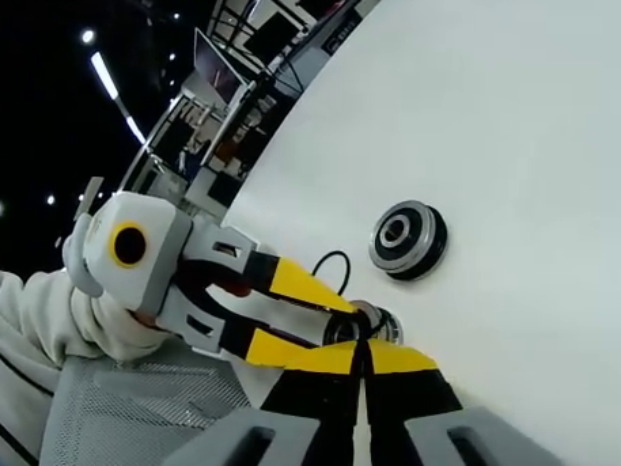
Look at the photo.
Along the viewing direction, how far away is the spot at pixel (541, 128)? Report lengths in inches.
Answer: 4.4 in
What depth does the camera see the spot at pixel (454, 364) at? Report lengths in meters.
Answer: 0.105 m
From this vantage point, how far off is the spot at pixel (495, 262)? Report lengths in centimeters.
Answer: 11.1 cm
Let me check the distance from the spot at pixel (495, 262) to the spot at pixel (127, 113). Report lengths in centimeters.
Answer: 486.4 cm
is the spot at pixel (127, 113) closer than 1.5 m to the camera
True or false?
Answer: false
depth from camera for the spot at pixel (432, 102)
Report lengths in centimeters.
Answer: 20.9 cm
